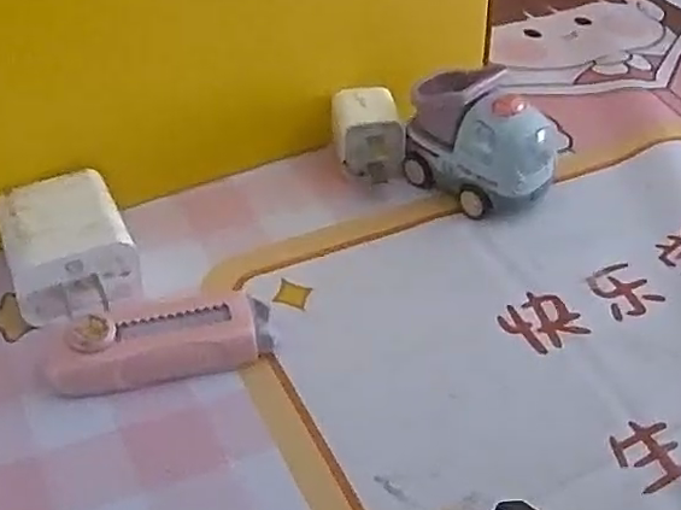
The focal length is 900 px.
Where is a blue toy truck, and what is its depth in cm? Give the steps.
Position in the image: (485, 157)
Edges: (409, 93), (554, 179)
Span in pixels = √((554 − 409)² + (179 − 93)²) = 169 px
Actual span ≈ 6.5 cm
Distance = focal length × actual span ÷ span in pixels = 900 × 6.5 ÷ 169 = 34.6 cm
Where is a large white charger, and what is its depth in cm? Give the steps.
Position in the image: (65, 241)
Edges: (7, 265), (128, 230)
Span in pixels = √((128 − 7)² + (265 − 230)²) = 126 px
Actual span ≈ 4.3 cm
Distance = focal length × actual span ÷ span in pixels = 900 × 4.3 ÷ 126 = 30.7 cm
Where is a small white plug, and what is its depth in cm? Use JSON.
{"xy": [364, 133], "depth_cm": 34.8}
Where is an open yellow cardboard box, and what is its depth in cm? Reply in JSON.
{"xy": [207, 34], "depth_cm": 32.4}
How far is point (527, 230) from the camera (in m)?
0.330
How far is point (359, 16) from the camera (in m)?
0.346
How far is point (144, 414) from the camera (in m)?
0.279
